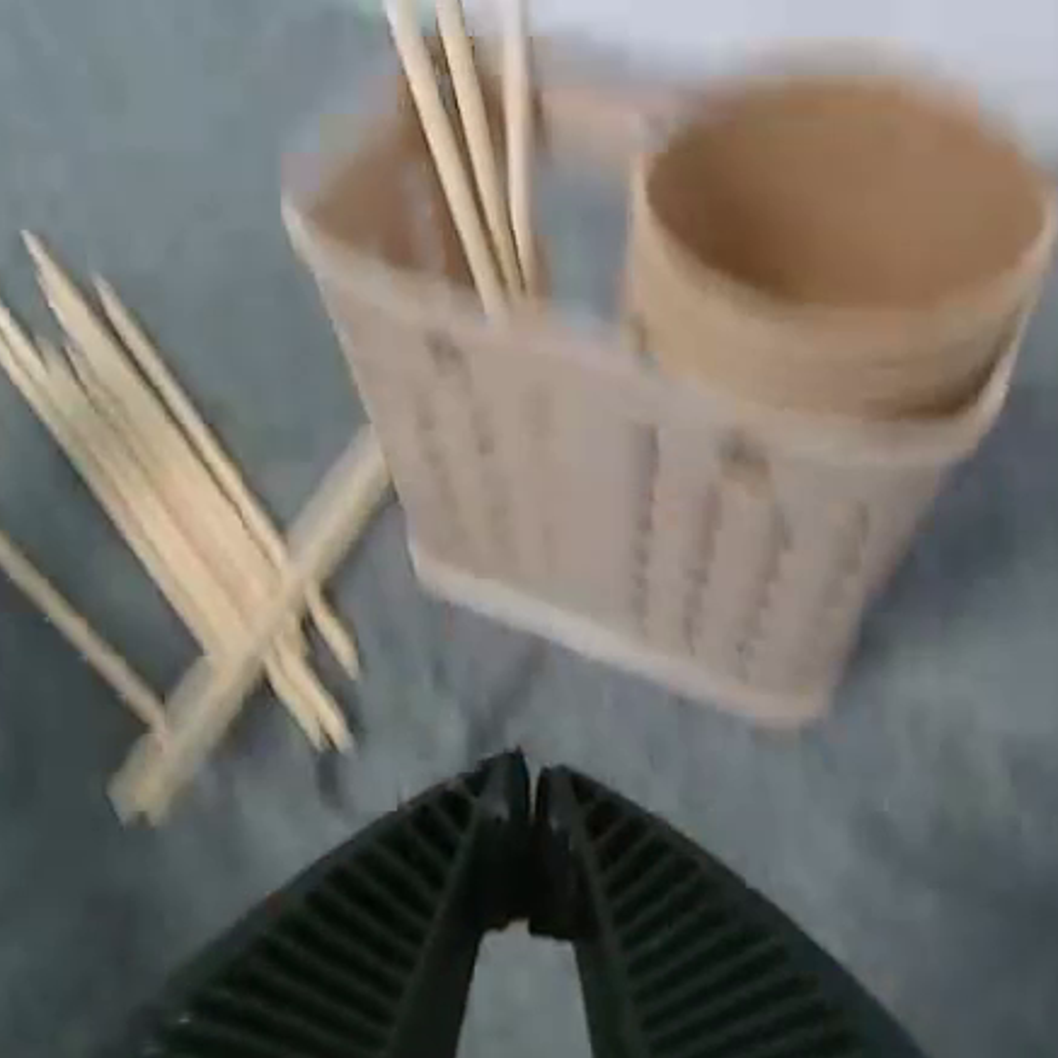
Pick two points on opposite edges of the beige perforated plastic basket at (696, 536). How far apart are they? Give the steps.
Physical span ≈ 13.4 cm
Edge pixels: (335, 321), (911, 530)
Span in the image = √((911 − 335)² + (530 − 321)²) = 613 px
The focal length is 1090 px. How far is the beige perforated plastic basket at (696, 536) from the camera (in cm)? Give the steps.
Depth = focal length × physical span / span in the image = 1090 × 13.4 / 613 = 23.8 cm
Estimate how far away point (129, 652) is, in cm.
34.5
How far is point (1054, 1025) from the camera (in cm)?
29.3
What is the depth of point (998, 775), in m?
0.325
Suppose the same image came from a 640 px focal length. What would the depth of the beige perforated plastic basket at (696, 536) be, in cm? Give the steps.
Depth = focal length × physical span / span in the image = 640 × 13.4 / 613 = 14.0 cm
